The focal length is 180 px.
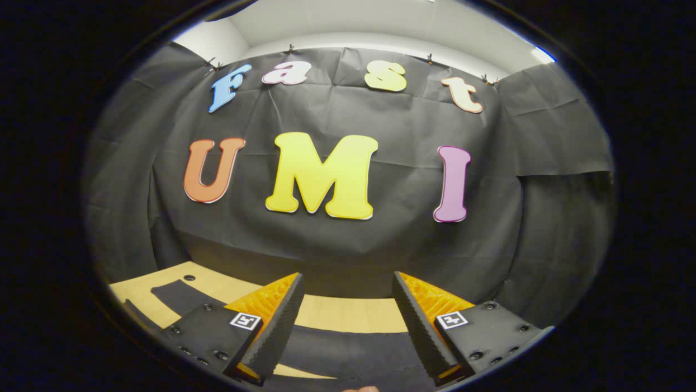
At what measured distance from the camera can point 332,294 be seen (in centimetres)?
61.5

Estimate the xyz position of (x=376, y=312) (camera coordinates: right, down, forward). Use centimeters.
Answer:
(10.3, 47.1, 51.2)

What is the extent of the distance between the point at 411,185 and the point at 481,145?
428 mm

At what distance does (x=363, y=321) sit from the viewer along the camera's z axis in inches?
17.69

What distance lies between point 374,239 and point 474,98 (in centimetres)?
95.8

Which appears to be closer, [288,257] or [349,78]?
[288,257]

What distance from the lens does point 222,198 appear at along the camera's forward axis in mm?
558

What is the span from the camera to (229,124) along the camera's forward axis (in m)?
0.576

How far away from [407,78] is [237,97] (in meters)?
0.815

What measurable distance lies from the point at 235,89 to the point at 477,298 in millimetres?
1609

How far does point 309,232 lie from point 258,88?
29.50 inches

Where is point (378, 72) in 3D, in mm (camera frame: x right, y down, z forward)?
(146, -683, 670)

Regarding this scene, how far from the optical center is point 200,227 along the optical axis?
537 millimetres

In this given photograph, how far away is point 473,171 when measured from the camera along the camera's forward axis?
61.2 cm

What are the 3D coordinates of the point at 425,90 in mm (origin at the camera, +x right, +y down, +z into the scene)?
(381, -594, 680)

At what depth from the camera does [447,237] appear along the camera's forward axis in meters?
0.617

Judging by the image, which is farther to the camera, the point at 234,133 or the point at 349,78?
the point at 349,78

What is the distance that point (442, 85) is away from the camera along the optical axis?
67.9 cm

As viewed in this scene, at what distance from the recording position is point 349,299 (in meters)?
0.610

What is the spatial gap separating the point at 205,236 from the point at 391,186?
76.3cm
